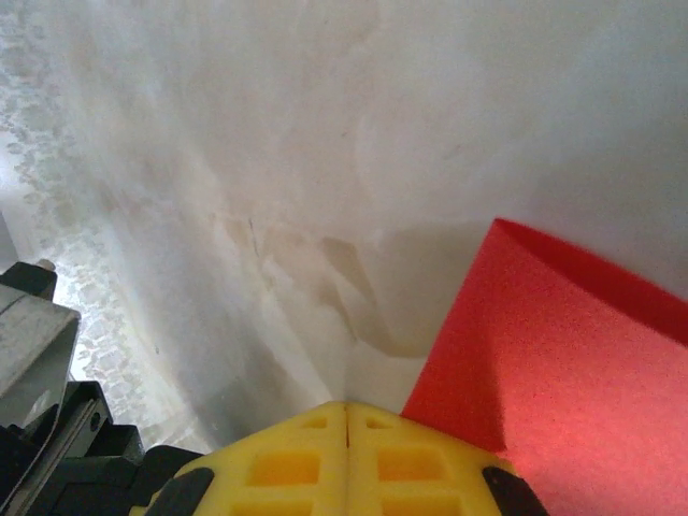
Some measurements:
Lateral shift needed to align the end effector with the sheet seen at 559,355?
Right: 2.7 cm.
